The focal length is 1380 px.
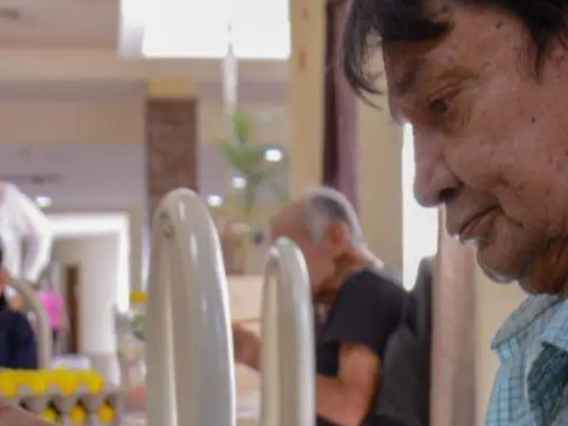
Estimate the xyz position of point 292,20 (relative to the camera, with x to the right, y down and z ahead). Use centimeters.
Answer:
(4, -96, 704)

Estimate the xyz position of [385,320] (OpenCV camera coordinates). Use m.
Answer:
(0.27, 0.29, 3.75)

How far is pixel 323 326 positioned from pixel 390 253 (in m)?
1.14

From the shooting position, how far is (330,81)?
585 cm

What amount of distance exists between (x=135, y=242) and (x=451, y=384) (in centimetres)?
1421

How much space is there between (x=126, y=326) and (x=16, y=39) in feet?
21.3

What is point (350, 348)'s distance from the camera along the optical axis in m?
3.66

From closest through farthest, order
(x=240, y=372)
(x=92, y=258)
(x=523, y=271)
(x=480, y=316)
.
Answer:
1. (x=523, y=271)
2. (x=480, y=316)
3. (x=240, y=372)
4. (x=92, y=258)

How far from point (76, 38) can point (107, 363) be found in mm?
2884

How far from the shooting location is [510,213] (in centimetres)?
95

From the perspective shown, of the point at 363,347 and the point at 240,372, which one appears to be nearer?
the point at 363,347

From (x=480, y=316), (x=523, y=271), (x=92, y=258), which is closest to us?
(x=523, y=271)

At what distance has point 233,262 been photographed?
747 centimetres

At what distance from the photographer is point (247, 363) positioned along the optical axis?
3695mm

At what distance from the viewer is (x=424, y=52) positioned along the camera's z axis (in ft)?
3.00

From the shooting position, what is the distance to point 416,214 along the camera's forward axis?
4.57 meters

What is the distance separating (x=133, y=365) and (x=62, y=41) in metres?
6.25

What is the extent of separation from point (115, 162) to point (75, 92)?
161 inches

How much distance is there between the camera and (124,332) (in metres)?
6.40

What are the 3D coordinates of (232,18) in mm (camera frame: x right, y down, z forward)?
(-401, -1495, 10794)

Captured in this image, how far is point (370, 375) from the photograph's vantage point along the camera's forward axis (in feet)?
11.9

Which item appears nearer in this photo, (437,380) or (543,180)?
(543,180)

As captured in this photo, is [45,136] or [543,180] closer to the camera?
[543,180]
